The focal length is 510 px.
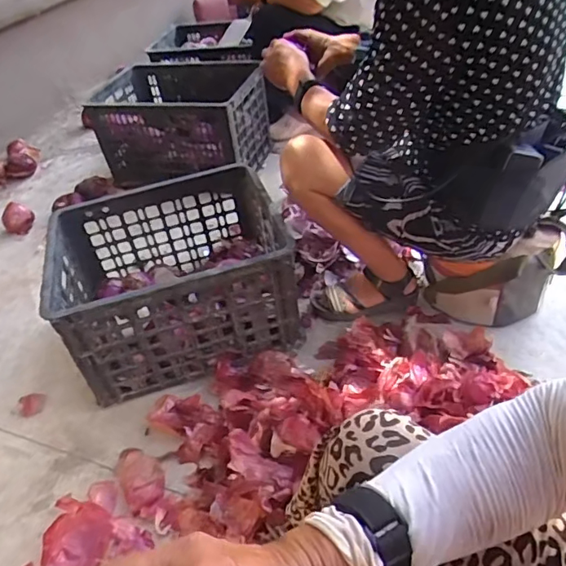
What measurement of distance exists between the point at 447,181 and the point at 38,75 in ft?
4.905

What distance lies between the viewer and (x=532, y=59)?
75.6cm

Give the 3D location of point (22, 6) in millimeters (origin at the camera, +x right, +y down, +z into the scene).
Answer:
(-805, -855, 1589)

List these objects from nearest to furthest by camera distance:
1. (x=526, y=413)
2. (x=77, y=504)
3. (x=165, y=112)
(x=526, y=413) < (x=77, y=504) < (x=165, y=112)

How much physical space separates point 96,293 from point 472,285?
788 millimetres

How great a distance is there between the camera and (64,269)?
1.008 meters

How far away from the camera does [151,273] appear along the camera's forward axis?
3.790 feet

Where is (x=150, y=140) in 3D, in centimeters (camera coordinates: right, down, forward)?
(-35.6, -38.2, 138.3)

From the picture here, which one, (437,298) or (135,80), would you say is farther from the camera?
(135,80)

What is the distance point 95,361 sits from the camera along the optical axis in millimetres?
923

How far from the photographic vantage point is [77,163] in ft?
5.375

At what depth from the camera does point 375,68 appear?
737 mm

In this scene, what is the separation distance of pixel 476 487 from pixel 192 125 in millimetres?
1202

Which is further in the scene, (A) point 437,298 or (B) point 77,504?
(A) point 437,298

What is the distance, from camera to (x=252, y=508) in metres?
0.760

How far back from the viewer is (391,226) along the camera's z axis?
89.7 centimetres

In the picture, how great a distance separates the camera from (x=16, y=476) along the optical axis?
90.6 cm

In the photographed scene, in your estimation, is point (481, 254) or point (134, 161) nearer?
point (481, 254)

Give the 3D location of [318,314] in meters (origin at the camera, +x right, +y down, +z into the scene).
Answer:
(0.076, 0.067, 1.103)

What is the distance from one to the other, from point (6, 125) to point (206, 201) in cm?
94.0

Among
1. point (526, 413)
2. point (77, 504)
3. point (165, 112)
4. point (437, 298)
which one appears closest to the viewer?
point (526, 413)

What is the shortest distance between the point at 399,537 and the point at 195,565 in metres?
0.126

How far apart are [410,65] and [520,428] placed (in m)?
0.550
